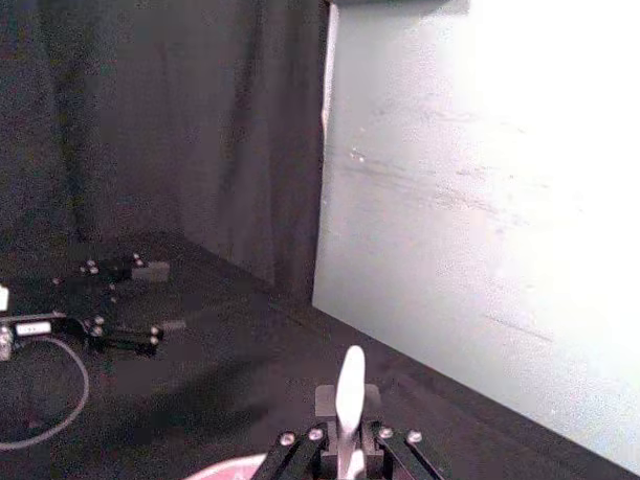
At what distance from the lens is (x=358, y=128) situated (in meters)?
0.847

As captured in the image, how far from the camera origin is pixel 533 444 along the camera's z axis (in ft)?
1.280

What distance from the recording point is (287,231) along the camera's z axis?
0.928 meters

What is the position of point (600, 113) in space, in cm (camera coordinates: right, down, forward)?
(39.5, -17.8, 57.9)

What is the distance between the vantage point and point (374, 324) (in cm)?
91.4

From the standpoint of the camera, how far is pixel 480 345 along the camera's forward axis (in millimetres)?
760

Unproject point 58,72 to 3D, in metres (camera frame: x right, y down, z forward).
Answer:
(-0.402, -0.258, 0.627)

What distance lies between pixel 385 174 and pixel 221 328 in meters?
0.462

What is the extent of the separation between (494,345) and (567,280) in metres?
0.175

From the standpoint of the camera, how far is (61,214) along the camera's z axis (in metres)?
0.703

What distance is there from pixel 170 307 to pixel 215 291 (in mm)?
78

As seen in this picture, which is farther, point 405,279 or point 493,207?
point 405,279

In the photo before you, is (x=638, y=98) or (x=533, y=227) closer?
(x=638, y=98)

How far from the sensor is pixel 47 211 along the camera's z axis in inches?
26.96

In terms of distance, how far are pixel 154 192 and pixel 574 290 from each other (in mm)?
758

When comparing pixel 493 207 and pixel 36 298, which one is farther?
pixel 493 207

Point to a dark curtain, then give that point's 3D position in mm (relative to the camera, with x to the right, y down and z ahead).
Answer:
(139, 119), at (-321, -215, 732)

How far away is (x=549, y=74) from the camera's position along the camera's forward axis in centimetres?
61.0
